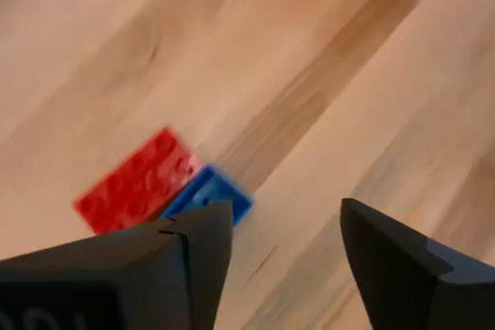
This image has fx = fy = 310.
1. What direction, left or right, puts the gripper in line with the blue block @ [209, 194]?
In this image, the blue block @ [209, 194] sits on the gripper's left.
2. Give me the side offset to the red block @ [136, 183], measured from the fingertips. Report lengths in cm.
The lateral move that lines the hand up with the red block @ [136, 183] is 7.1 cm left.
3. If the end effector travels 3 cm straight along where it's pointed, does it stop short of the blue block @ [209, 194]?
Yes.
